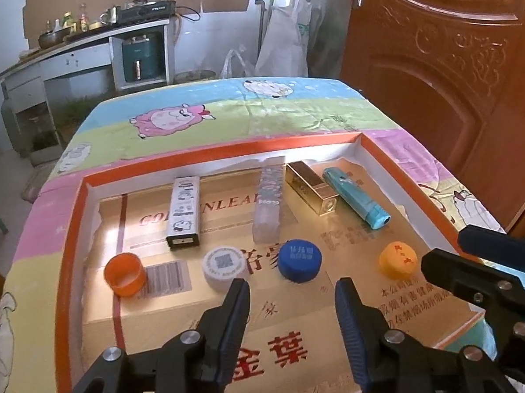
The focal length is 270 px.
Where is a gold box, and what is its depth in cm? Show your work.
Pixel: (322, 199)
Opposite edges: (300, 197), (320, 177)
Span in the image = √((320 - 300)² + (197 - 177)²) = 28 px
Real span ≈ 2.5 cm
Distance from the camera = focal length · real span / span in the image = 270 · 2.5 / 28 = 24.1 cm
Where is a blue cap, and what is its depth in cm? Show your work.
Pixel: (298, 256)
Opposite edges: (277, 255), (320, 266)
Span in the image = √((320 - 277)² + (266 - 255)²) = 44 px
Real span ≈ 2.9 cm
Distance from the camera = focal length · real span / span in the image = 270 · 2.9 / 44 = 17.8 cm
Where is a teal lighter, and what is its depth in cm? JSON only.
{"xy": [337, 179], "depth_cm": 25.3}
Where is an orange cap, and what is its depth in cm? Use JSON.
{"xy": [124, 274], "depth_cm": 15.3}
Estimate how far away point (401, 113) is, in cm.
71.1
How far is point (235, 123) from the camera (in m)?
0.344
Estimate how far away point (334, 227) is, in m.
0.220
